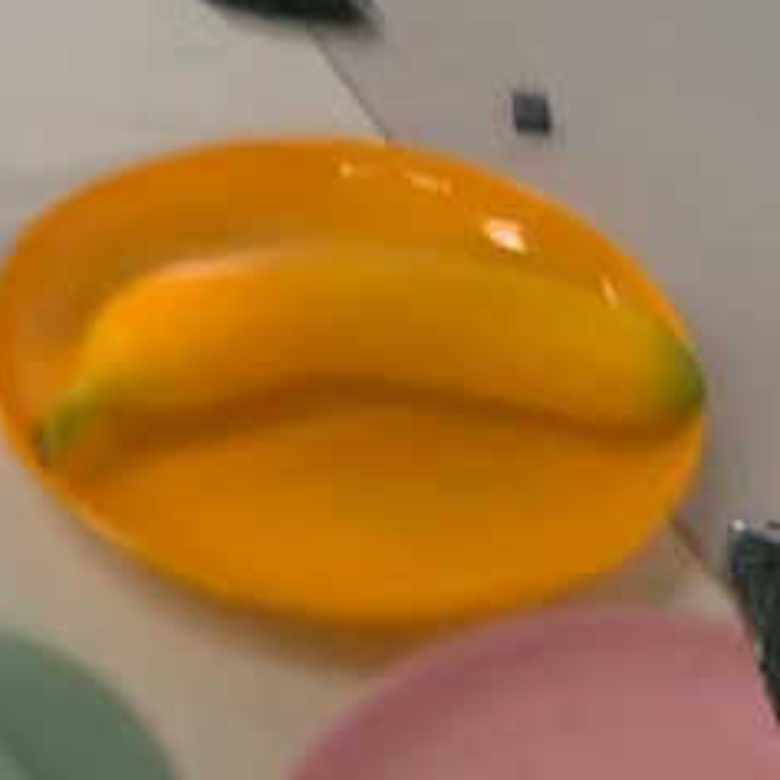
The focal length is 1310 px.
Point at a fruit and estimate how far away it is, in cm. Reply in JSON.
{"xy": [442, 324], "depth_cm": 35.4}
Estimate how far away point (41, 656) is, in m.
0.293
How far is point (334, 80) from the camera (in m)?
0.505
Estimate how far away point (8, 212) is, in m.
0.426
